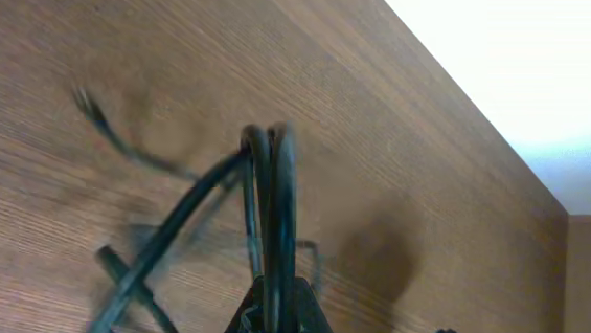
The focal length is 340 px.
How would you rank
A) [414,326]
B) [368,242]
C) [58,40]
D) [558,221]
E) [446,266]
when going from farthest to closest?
[558,221] → [446,266] → [414,326] → [368,242] → [58,40]

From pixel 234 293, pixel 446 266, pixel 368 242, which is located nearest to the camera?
pixel 234 293

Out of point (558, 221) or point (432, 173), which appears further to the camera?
point (558, 221)

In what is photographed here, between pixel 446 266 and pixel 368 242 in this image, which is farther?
pixel 446 266

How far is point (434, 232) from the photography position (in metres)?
0.51

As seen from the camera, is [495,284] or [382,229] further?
[495,284]

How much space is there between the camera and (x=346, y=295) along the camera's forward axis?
387mm

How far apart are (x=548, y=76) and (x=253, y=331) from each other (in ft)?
2.08

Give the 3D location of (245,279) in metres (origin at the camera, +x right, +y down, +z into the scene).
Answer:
(-0.047, 0.105, 0.314)

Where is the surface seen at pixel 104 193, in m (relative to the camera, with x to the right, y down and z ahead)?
(-0.145, 0.020, 0.251)

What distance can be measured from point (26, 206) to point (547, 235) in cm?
95.4

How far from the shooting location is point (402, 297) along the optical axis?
0.45m

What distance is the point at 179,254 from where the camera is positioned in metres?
0.28

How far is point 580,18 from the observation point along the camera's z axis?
438mm

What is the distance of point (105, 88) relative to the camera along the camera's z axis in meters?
0.26

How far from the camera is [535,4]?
0.44m

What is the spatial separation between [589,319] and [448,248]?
538mm

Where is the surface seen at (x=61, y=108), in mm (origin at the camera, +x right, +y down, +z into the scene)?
(-170, -42, 241)

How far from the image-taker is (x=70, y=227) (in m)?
0.24

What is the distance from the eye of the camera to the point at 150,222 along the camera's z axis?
26.9cm

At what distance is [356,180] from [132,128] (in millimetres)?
258

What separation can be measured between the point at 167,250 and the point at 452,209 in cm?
44.6

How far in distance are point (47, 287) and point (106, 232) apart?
5.0cm
